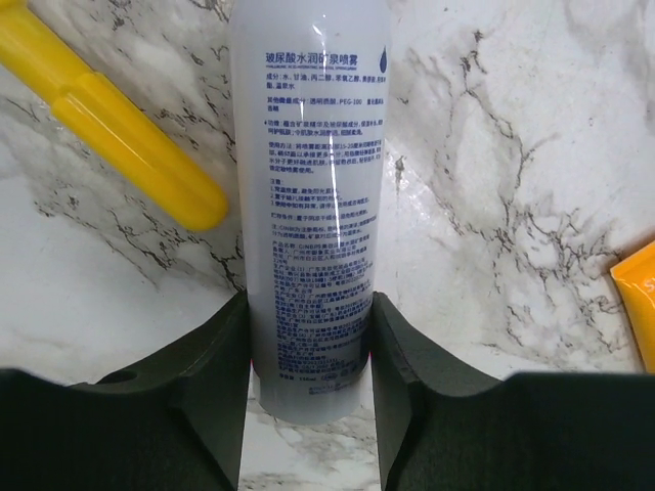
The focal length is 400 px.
* **camera-to-surface at x=566, y=100 distance:** 16.3 cm
* **the surface at x=331, y=39/the surface at x=326, y=327 farther from lens:** The surface at x=326, y=327
* **the surface at x=440, y=145 depth from viewpoint:** 15.7 cm
* **which nearer the surface at x=559, y=301 vs the surface at x=344, y=99:** The surface at x=344, y=99
* **lens-to-surface at x=155, y=23 distance:** 12.1 cm
* **the surface at x=326, y=327 distance from the surface at x=344, y=99:** 6.3 cm
* **dist the surface at x=155, y=23 to the surface at x=566, y=100:** 15.6 cm
